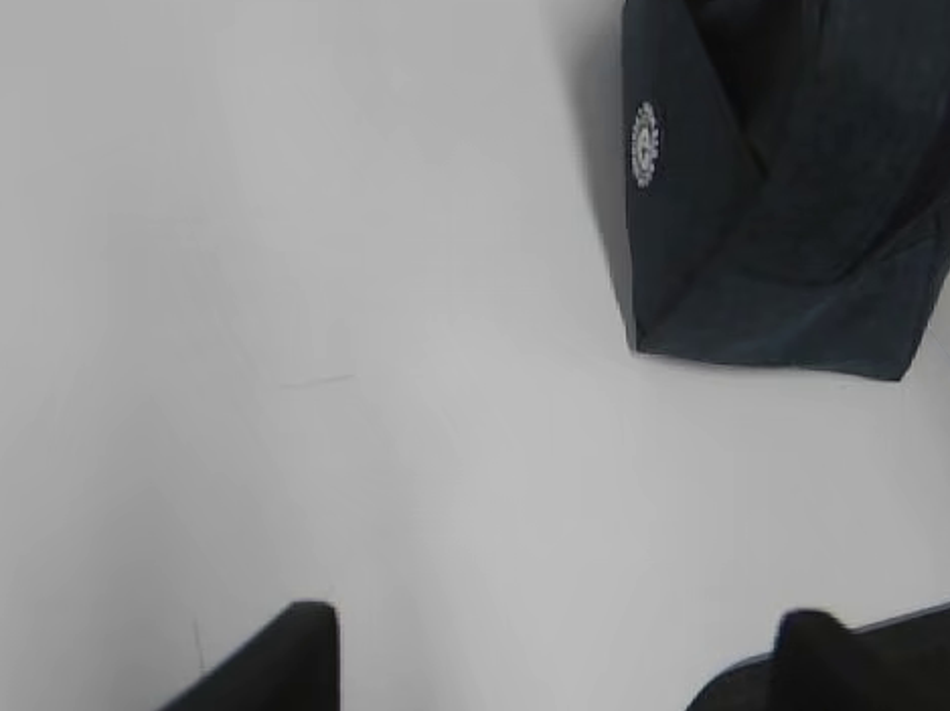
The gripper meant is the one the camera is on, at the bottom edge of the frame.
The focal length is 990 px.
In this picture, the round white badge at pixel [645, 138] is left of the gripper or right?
right
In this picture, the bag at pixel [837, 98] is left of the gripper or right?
right
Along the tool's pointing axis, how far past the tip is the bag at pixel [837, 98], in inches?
8.6
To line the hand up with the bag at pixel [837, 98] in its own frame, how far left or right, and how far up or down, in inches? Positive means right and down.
(3.4, -1.9)
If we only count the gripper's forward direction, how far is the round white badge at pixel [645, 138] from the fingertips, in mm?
333
